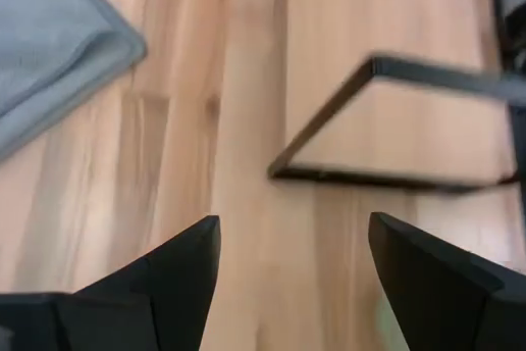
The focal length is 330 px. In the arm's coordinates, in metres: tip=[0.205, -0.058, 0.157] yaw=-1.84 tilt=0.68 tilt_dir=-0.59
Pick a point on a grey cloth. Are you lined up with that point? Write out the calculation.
Grey cloth: pixel (34, 40)
Where the gripper would land if lowered vertically: (226, 253)
Offset right in the picture ~ -0.155 m
Offset up in the picture ~ 0.154 m
Picture right, in the arm's axes = (cos(yaw), sin(yaw)) = (cos(-1.84), sin(-1.84)) = (-0.266, -0.964)
Picture up, in the arm's axes = (-sin(yaw), cos(yaw)) = (0.964, -0.266)
Move = offset right * picture right + offset up * picture up = -0.155 * (-0.266, -0.964) + 0.154 * (0.964, -0.266) = (0.190, 0.108) m
Target = tip + move = (0.205, -0.058) + (0.190, 0.108) = (0.395, 0.050) m
Distance to move = sqrt(0.190**2 + 0.108**2) = 0.219 m
Lined up (within 0.02 m)? 0.219 >= 0.02, so no
